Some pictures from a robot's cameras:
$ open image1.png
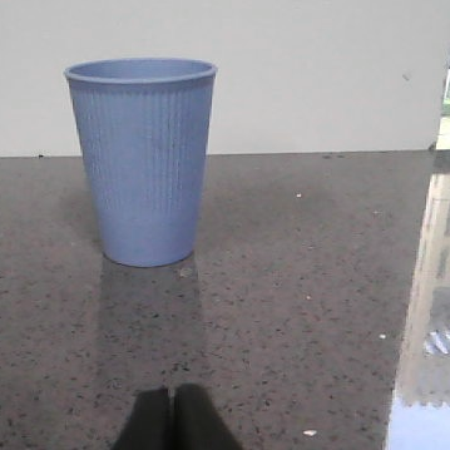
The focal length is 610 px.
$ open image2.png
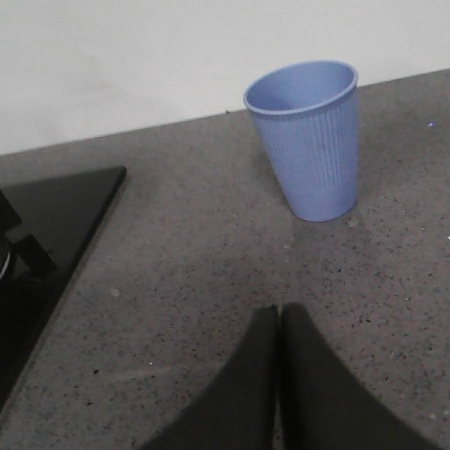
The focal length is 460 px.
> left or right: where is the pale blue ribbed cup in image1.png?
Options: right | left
left
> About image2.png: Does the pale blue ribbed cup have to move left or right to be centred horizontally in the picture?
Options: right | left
left
